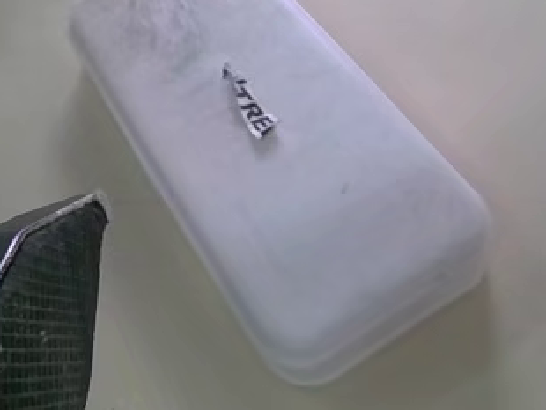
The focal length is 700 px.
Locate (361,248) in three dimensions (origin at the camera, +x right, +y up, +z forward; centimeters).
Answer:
(2.7, -1.3, 21.7)

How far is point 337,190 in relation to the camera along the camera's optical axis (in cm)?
22.7

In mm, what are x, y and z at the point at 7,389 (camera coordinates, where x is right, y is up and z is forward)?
(-26, -18, 69)

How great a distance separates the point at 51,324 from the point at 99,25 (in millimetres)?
221

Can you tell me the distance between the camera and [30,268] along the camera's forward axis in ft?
0.255

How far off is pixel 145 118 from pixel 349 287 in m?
0.100

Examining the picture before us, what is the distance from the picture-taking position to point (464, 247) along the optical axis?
0.217 m

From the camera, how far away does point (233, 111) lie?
25.0 cm

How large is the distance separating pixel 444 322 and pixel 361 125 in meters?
0.072

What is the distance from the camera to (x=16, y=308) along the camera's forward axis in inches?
2.88

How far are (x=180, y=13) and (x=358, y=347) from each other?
148 mm

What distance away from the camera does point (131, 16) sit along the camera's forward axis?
27.9 centimetres

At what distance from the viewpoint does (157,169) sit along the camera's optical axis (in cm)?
24.7

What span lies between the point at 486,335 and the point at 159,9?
176mm

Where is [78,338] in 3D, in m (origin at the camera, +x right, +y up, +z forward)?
(-0.025, -0.017, 0.090)

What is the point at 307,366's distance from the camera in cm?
22.0

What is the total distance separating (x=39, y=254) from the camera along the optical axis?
0.080 meters
